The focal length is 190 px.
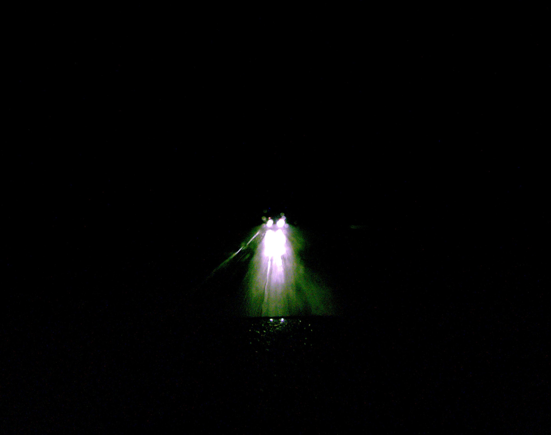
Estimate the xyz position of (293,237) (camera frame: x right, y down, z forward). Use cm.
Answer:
(139, 148, 1596)

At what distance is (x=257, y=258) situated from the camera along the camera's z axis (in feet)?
26.9

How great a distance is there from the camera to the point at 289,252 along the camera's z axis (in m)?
9.29

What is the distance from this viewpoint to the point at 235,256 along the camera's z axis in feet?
28.1

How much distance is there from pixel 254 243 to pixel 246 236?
389cm

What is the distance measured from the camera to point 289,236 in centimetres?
1730

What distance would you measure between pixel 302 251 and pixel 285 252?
876mm

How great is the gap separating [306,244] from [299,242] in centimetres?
91

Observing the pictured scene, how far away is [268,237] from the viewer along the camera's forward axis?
17.0 m

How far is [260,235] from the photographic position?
62.1 feet

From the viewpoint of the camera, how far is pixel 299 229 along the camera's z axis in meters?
25.8

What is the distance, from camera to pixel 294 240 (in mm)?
14069

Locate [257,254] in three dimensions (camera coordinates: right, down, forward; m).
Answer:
(-0.89, 1.64, 8.97)

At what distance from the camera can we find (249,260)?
7969 mm

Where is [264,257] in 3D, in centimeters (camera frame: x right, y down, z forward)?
(-52, 162, 821)
